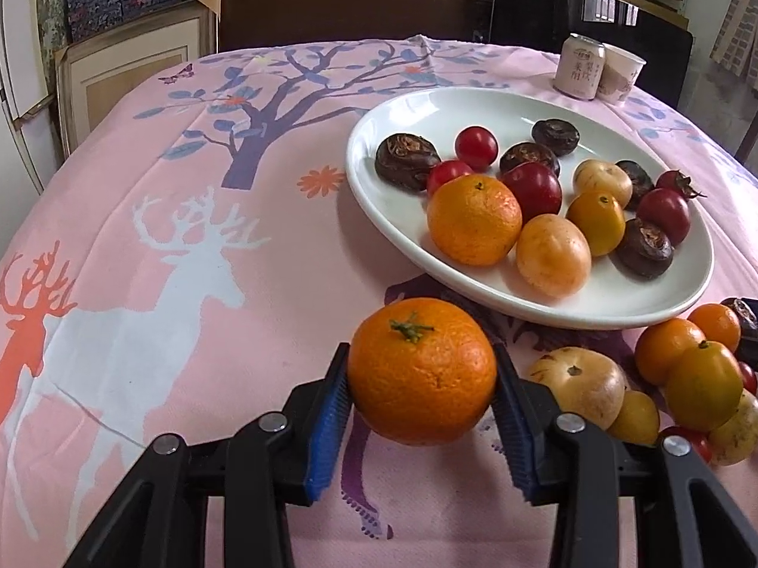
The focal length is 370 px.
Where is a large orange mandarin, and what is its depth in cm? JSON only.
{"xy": [420, 366], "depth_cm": 9.1}
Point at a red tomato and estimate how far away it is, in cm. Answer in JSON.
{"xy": [477, 145], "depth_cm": 24.1}
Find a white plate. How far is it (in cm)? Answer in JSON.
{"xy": [612, 299], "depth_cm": 18.4}
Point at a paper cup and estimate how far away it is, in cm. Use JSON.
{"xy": [622, 67], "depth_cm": 41.8}
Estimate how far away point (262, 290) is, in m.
0.17
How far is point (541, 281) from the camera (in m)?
0.16
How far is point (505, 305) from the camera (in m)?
0.14
